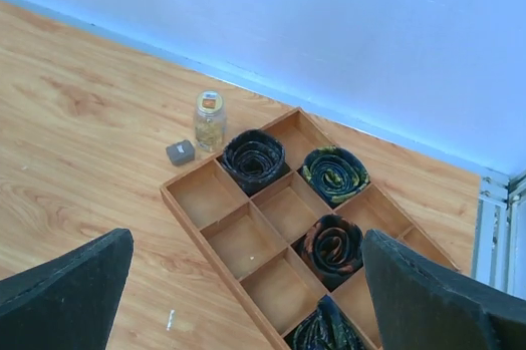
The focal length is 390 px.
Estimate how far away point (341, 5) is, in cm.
55.5
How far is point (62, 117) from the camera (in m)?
0.63
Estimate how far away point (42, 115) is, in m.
0.63
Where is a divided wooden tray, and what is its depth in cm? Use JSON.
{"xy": [246, 281], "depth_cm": 51.3}
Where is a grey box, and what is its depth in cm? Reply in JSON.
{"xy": [181, 152], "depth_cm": 59.8}
